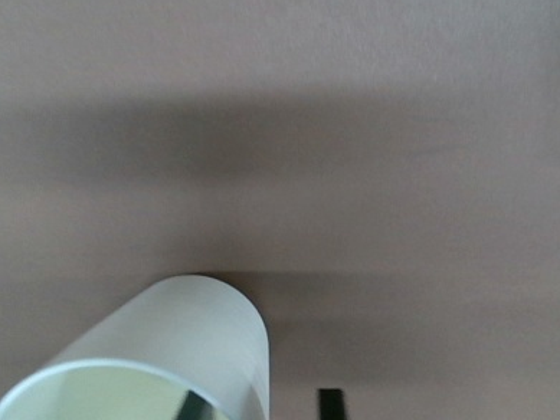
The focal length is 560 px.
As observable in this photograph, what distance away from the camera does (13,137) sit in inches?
8.19

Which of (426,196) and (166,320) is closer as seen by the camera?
(166,320)

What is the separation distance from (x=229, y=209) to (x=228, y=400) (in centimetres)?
8.0

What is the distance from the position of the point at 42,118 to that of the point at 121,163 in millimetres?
32

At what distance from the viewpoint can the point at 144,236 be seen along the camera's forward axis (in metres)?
0.21

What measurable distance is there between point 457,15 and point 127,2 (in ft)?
0.36

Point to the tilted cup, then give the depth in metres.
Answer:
(147, 407), 0.201 metres

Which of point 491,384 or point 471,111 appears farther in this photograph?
point 491,384

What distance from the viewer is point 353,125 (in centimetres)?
19.4

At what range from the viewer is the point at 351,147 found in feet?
0.64

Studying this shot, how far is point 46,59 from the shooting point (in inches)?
7.84

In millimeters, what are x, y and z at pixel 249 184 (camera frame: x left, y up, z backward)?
(11, 9, -203)

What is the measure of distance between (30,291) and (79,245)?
3.0cm

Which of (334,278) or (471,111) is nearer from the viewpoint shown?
(471,111)

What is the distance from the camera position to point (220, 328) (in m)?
0.18

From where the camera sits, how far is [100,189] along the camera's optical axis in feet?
0.69

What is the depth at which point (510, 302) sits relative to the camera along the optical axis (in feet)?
0.67

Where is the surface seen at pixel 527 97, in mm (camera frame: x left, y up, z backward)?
(-84, 38, -185)
